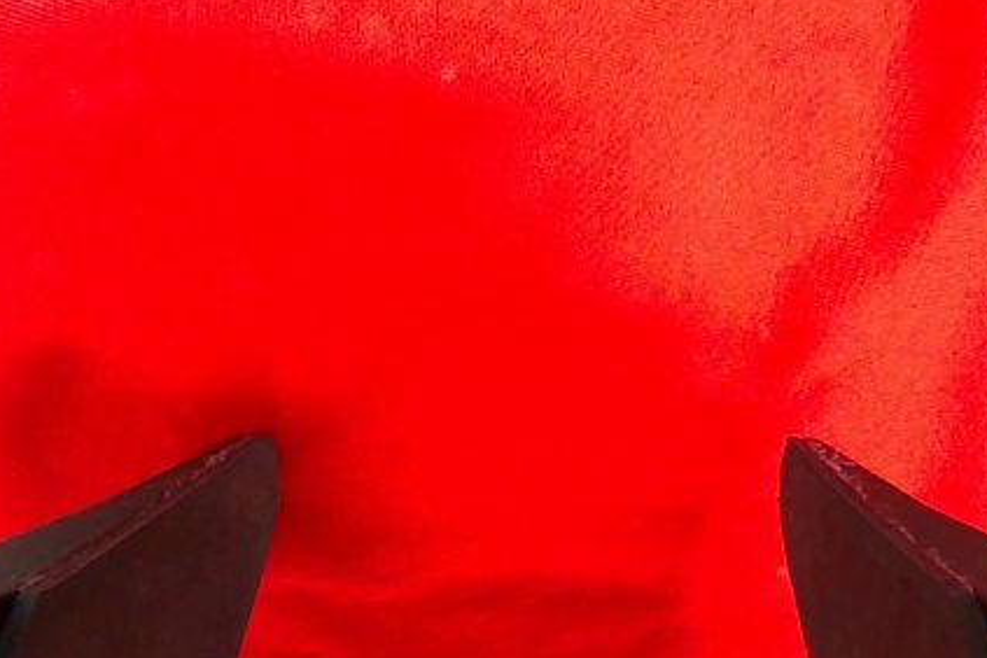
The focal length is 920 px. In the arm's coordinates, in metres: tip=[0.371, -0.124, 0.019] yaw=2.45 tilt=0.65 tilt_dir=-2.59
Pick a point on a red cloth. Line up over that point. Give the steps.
Red cloth: pixel (542, 148)
Where the gripper would land: (521, 457)
Offset right in the image: about 0.005 m
Offset up in the image: about 0.049 m
Image right, in the arm's axes = (cos(yaw), sin(yaw)) = (cos(2.45), sin(2.45)) = (-0.770, 0.638)
Image up, in the arm's axes = (-sin(yaw), cos(yaw)) = (-0.638, -0.770)
Move = offset right * image right + offset up * image up = 0.005 * (-0.770, 0.638) + 0.049 * (-0.638, -0.770) = (-0.035, -0.035) m
Goal = tip + move = (0.371, -0.124) + (-0.035, -0.035) = (0.336, -0.159) m
Distance to move = sqrt((-0.035)^2 + (-0.035)^2) = 0.049 m
Lined up before moving (within 0.02 m)? 0.049 >= 0.02, so no
